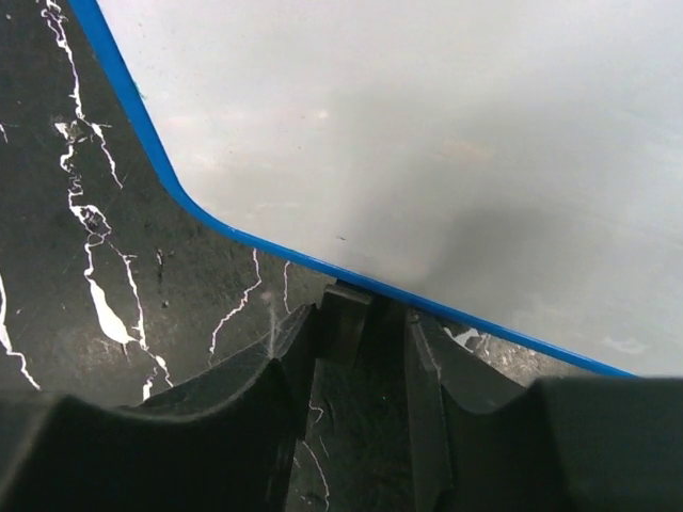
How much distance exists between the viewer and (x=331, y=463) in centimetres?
16.5

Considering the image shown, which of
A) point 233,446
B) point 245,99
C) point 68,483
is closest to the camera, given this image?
point 68,483

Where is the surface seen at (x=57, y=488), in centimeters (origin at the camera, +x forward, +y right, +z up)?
(4.0, -2.3, -1.9)

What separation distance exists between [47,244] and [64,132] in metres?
0.042

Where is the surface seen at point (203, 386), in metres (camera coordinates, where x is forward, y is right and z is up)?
(0.084, -0.024, -0.023)

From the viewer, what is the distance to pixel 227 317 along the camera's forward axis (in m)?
0.169

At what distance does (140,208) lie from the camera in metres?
0.174

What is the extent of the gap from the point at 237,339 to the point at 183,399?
0.095 meters

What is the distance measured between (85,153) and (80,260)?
0.040 metres

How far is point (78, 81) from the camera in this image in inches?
6.93

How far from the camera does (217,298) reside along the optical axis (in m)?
0.170

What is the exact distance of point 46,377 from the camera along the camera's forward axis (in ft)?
0.605

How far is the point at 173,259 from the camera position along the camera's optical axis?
172mm

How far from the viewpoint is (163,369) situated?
175 mm

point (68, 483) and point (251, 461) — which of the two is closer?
point (68, 483)

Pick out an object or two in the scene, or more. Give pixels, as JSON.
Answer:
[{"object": "whiteboard", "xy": [527, 139]}]

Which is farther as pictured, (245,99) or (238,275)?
(238,275)

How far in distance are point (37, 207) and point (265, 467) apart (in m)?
0.146
